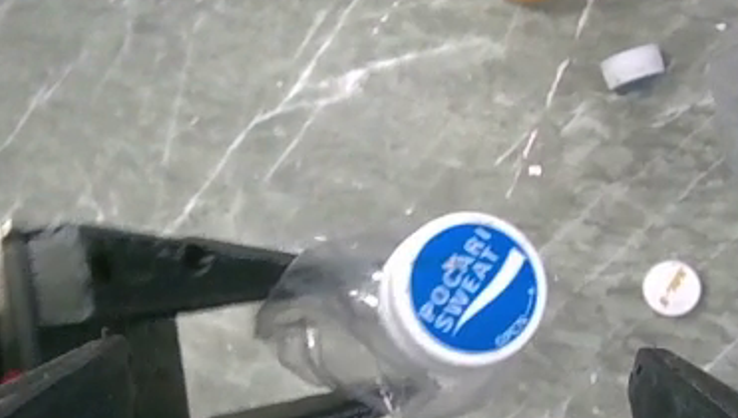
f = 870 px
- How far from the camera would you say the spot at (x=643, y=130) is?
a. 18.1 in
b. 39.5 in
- a.
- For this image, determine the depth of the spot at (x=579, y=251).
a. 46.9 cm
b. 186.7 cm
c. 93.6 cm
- a.
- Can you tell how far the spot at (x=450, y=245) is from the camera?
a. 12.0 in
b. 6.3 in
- b.
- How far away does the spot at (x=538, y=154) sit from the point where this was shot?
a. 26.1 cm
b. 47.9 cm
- b.
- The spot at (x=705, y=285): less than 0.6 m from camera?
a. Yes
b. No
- a.
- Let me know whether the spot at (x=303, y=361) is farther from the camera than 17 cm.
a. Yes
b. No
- a.
